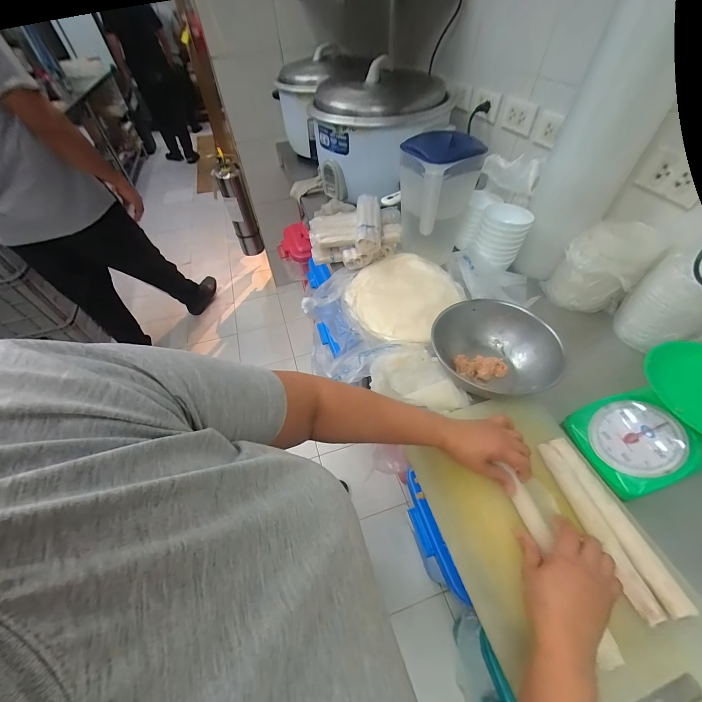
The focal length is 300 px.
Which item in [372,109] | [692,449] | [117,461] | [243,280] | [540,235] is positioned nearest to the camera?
[117,461]

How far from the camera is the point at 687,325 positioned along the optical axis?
0.526 m

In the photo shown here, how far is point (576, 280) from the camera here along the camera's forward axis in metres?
0.636

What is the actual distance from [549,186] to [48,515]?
90.0 centimetres

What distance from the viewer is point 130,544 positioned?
0.131m

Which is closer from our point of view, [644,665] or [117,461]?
[117,461]

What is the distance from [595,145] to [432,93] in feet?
1.737

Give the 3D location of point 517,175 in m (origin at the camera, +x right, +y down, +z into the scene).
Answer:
(0.400, -0.421, 0.717)

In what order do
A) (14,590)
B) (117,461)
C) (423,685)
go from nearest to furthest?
(14,590)
(117,461)
(423,685)

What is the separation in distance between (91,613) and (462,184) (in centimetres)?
76.8

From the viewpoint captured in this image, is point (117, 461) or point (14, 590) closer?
point (14, 590)

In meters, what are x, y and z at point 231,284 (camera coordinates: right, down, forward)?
(-1.019, -0.567, 2.536)

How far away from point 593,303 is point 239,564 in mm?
796

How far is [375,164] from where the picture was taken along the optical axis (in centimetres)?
93.4

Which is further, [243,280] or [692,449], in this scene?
[243,280]

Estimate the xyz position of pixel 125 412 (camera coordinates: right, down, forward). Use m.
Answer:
(-0.125, 0.034, 0.165)

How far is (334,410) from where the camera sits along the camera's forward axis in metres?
0.391

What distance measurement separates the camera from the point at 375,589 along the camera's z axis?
204 millimetres

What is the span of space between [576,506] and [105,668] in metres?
0.514

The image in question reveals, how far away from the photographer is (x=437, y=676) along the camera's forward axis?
1.962ft

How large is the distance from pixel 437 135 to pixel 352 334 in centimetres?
47.1

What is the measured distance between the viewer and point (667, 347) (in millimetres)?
426

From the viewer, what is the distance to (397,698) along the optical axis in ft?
0.554
